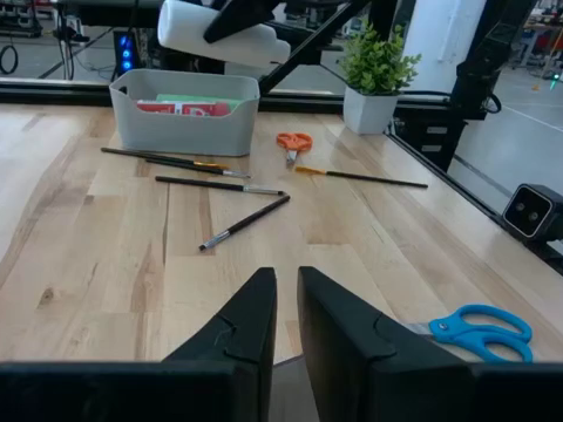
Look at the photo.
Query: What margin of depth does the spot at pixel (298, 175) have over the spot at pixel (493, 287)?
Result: 14.5 centimetres
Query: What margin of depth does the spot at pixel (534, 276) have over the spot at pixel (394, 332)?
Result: 27.3 centimetres
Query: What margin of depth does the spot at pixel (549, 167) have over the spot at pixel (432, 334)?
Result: 219.3 centimetres
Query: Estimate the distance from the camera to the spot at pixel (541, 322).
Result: 29.3 centimetres
